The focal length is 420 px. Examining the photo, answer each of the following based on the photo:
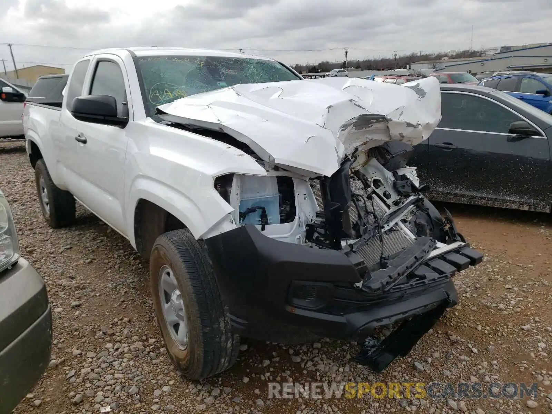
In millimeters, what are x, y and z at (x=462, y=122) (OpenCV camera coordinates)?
(2216, -1006, 4988)

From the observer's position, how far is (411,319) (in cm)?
253

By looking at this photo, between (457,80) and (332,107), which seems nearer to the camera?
(332,107)

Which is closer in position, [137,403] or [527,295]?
[137,403]

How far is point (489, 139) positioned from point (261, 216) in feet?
12.0

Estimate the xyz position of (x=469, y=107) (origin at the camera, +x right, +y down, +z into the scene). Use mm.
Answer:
(2287, -1183, 4973)

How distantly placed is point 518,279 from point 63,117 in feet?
14.2

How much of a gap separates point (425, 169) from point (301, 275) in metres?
3.66

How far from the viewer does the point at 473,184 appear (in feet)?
15.7

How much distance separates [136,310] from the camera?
324cm

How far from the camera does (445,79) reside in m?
14.4

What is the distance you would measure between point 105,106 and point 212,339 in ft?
5.50

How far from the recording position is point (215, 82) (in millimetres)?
3297

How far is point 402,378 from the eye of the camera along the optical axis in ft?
8.15

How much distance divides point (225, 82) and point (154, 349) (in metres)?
2.05

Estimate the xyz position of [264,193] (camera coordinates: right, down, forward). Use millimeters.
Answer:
(-60, -69, 2184)

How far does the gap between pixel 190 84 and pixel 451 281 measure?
7.46 ft

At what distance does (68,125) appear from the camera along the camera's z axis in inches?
150

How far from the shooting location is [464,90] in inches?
198

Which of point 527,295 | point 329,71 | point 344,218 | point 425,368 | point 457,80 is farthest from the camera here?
point 329,71

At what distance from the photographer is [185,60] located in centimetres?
334

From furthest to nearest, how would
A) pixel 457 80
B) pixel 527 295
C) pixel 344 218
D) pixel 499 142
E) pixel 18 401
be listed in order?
pixel 457 80 → pixel 499 142 → pixel 527 295 → pixel 344 218 → pixel 18 401

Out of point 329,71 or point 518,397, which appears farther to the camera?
point 329,71
